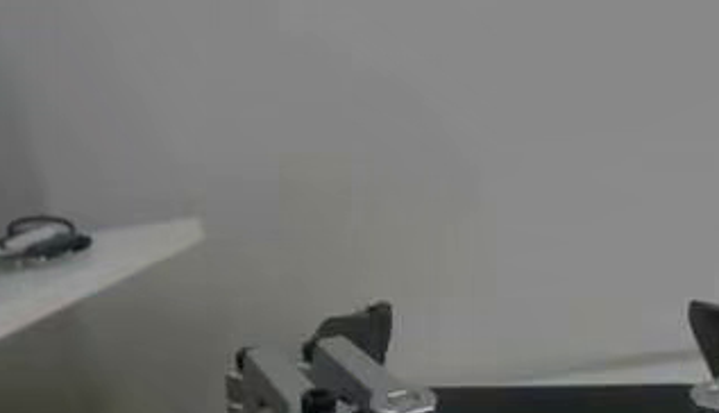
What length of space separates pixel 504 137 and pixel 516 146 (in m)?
0.01

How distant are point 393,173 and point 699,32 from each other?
310 mm

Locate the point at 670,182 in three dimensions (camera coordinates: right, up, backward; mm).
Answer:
(277, 20, -631)

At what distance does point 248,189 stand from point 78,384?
300 mm

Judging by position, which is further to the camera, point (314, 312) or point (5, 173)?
point (5, 173)

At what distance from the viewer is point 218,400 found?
833mm

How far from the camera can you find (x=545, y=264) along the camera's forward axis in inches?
27.02

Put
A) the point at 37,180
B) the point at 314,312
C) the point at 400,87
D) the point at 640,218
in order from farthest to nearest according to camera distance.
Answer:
1. the point at 37,180
2. the point at 314,312
3. the point at 400,87
4. the point at 640,218

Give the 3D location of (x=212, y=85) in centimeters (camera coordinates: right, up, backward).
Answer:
(-14.1, 12.1, -76.6)

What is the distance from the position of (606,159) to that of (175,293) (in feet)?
1.51

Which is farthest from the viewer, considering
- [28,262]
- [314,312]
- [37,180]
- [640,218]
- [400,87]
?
[37,180]

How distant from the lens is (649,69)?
61.7 centimetres

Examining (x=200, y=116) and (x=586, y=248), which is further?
(x=200, y=116)

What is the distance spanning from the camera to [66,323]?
87.7 cm

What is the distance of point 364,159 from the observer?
0.73m

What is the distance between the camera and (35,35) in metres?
0.83

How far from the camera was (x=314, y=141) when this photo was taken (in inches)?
29.15

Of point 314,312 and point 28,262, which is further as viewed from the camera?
point 314,312

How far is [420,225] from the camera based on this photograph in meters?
0.72

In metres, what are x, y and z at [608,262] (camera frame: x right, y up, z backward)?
(0.230, -0.052, -0.666)

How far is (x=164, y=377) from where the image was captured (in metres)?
0.85

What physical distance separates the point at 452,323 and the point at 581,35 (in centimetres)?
30.0

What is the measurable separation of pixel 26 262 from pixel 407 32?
1.164 feet
